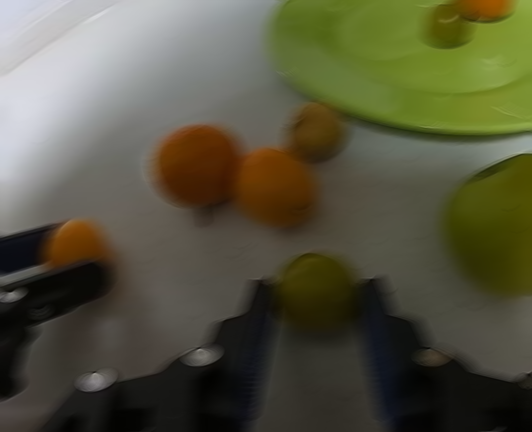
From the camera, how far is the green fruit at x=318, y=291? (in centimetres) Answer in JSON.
{"estimate_cm": 10.9}
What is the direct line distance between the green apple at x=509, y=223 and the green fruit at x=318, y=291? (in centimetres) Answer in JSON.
{"estimate_cm": 6.1}
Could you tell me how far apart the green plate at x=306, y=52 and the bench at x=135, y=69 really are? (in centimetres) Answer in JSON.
{"estimate_cm": 15.8}
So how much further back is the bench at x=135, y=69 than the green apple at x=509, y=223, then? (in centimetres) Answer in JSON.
{"estimate_cm": 18.7}
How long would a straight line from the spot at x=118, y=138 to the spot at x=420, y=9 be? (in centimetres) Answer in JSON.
{"estimate_cm": 23.3}
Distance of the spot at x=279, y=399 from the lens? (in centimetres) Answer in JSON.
{"estimate_cm": 11.9}
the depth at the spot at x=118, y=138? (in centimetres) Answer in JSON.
{"estimate_cm": 22.4}
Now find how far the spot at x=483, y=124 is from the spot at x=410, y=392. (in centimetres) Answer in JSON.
{"estimate_cm": 12.1}
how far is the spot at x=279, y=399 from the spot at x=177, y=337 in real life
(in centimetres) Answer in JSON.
{"estimate_cm": 4.9}
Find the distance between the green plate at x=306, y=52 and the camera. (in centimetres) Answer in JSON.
{"estimate_cm": 19.7}
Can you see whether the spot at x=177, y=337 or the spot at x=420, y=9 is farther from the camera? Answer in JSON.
{"estimate": "spot at x=420, y=9"}
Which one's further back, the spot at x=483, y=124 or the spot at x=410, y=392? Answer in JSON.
{"estimate": "spot at x=483, y=124"}
